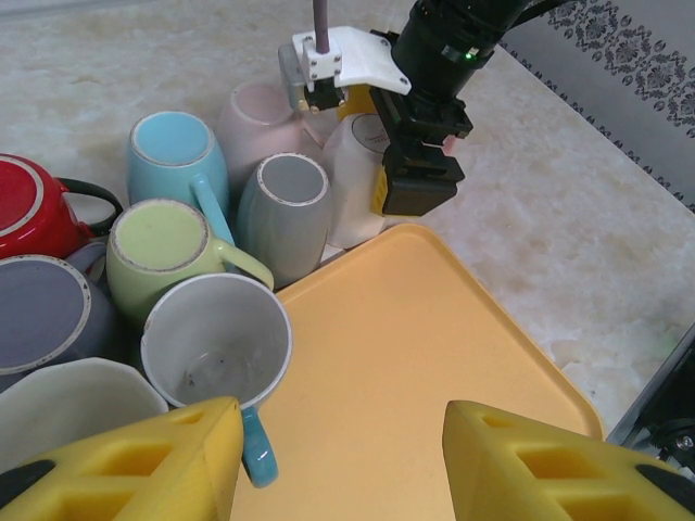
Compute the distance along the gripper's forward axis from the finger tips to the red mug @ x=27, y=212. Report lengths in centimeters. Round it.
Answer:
19 cm
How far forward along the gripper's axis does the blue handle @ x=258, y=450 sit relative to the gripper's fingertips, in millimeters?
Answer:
92 mm
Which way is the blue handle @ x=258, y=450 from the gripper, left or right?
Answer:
Left
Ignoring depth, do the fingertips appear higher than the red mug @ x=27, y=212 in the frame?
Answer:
No
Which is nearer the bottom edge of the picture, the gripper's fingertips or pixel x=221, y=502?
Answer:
Pixel x=221, y=502
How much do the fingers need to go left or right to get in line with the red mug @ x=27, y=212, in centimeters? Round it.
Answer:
20 cm to the left
